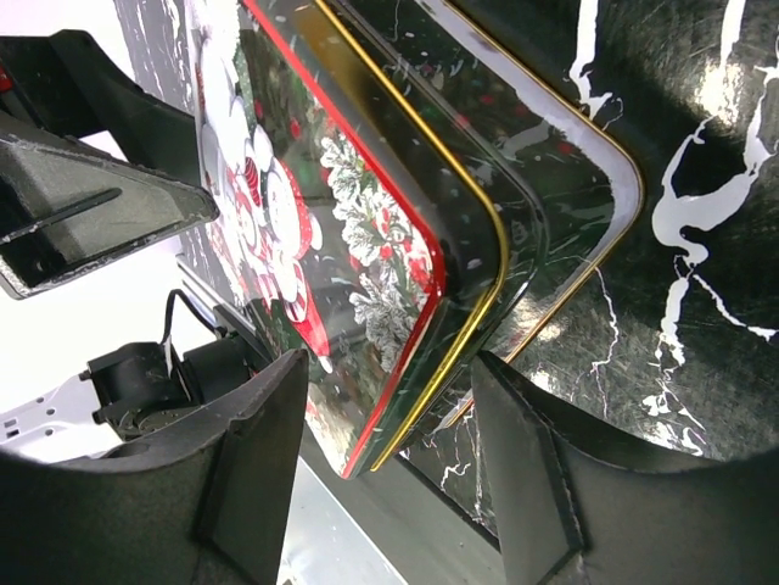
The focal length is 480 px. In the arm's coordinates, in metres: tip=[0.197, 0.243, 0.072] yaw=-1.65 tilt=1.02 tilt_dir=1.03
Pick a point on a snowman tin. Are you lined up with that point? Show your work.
Snowman tin: at (380, 238)
Going straight down, the gripper lands at: (388, 359)
Gap right in the picture ≈ 0.013 m
Gap up in the picture ≈ 0.047 m
Picture right, in the arm's axes = (cos(yaw), sin(yaw)) = (cos(-1.65), sin(-1.65)) = (-0.079, -0.997)
Picture up, in the arm's axes = (-sin(yaw), cos(yaw)) = (0.997, -0.079)
Move = gap right × picture right + gap up × picture up = 0.013 × (-0.079, -0.997) + 0.047 × (0.997, -0.079) = (0.046, -0.017) m
New position = tip + move = (0.197, 0.243) + (0.046, -0.017) = (0.243, 0.226) m
Length of the move = √(0.046² + (-0.017)²) = 0.049 m
Lined up (within 0.02 m)? 0.049 ≥ 0.02, so no
